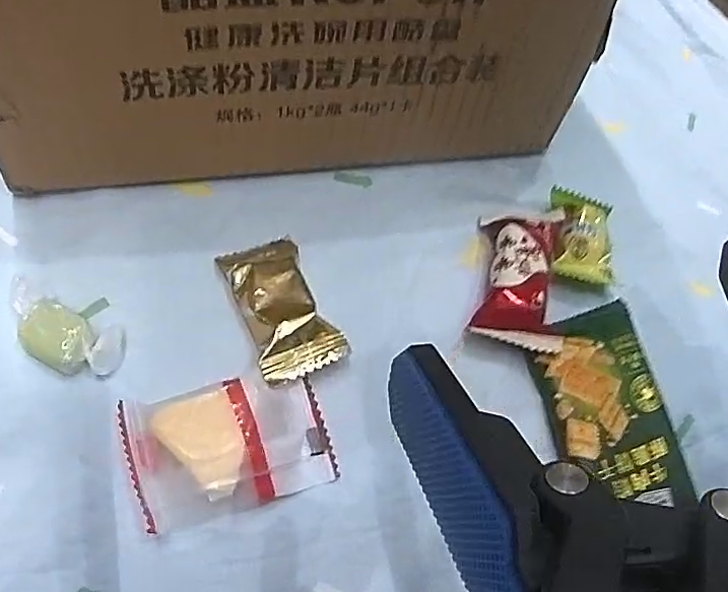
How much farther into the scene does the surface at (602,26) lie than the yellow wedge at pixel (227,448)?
3.1 centimetres
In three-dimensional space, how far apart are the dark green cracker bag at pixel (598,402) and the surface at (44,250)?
20.5 centimetres
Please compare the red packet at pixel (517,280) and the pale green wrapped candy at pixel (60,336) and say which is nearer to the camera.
the pale green wrapped candy
